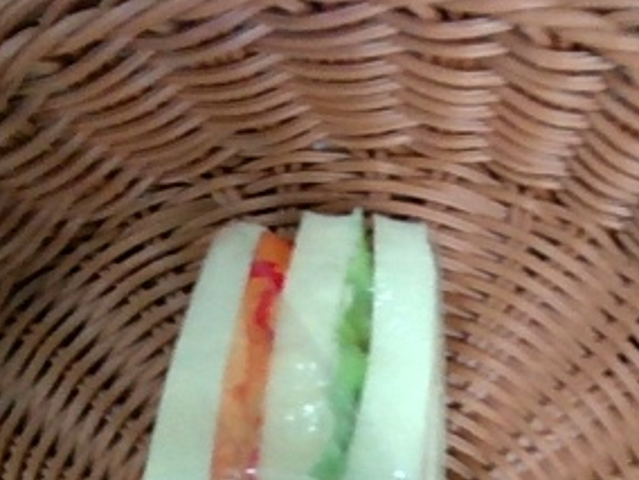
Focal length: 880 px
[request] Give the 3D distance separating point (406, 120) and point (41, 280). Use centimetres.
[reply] 9.4 centimetres.
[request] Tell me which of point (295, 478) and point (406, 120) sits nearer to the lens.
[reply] Point (295, 478).
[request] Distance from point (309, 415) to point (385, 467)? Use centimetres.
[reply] 1.6 centimetres.
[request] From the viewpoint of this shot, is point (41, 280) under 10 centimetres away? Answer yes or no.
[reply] No.
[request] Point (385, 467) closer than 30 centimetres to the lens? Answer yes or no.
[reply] Yes.
